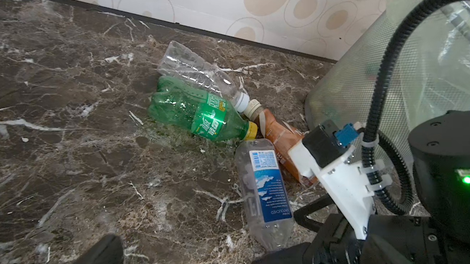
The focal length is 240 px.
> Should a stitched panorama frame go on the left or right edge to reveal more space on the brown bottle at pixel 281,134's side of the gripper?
right
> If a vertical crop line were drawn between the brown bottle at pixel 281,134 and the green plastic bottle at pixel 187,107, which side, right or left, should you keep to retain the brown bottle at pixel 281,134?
right
